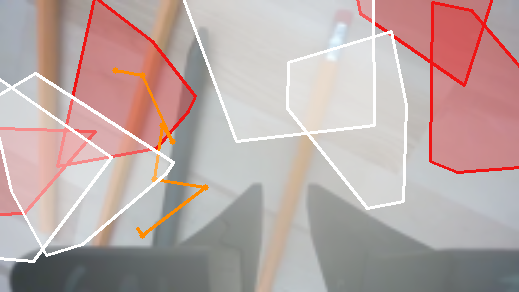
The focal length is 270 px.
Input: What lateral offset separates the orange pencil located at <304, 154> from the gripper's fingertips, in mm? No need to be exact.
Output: right: 9 mm
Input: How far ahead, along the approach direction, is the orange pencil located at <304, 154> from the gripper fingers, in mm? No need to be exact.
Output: ~15 mm
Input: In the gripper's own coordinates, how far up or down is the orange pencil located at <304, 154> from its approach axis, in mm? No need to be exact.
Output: up: 10 mm
